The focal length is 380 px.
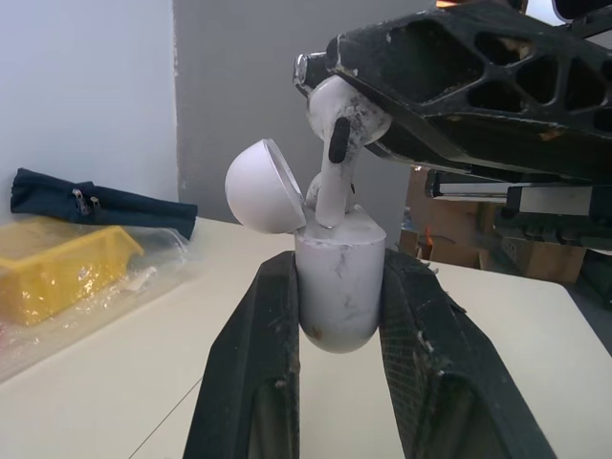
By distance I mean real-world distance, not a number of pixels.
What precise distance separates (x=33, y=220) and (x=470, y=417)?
0.61 m

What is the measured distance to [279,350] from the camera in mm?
62

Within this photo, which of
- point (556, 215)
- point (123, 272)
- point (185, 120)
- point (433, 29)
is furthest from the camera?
point (185, 120)

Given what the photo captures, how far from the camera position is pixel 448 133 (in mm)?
64

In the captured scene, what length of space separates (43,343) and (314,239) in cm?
38.9

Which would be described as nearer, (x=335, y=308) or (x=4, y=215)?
(x=335, y=308)

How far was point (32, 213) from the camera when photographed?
0.53 meters

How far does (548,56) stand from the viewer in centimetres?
6.3

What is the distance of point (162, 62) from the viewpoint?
783 millimetres

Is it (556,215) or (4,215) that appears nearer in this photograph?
(556,215)

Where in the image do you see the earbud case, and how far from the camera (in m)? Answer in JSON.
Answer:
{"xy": [338, 293], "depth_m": 0.079}

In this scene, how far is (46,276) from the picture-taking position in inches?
14.92

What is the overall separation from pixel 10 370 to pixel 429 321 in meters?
0.39

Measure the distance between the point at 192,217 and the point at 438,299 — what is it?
638 millimetres

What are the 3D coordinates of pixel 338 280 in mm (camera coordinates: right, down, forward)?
(6, 10, 78)

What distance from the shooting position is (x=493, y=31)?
0.06m

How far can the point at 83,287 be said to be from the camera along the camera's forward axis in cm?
41.4

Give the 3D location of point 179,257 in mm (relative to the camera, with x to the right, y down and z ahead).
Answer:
(-179, 35, 517)
